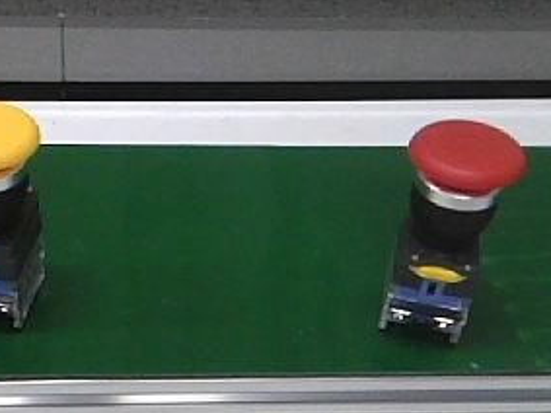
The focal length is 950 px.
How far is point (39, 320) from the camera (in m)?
0.357
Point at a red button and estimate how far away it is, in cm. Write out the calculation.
Location: (476, 158)
Edge pixels: (411, 156), (524, 156)
Size in the image = 524 − 411 = 113 px
Real size ≈ 3.7 cm
Distance = focal length × real size / size in the image = 950 × 3.7 / 113 = 31.1 cm
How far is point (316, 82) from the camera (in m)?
0.622
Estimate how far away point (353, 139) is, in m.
0.590
